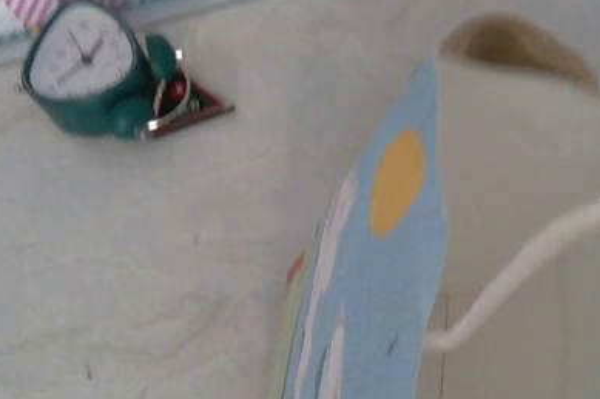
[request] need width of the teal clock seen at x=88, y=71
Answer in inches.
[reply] 3.1 inches
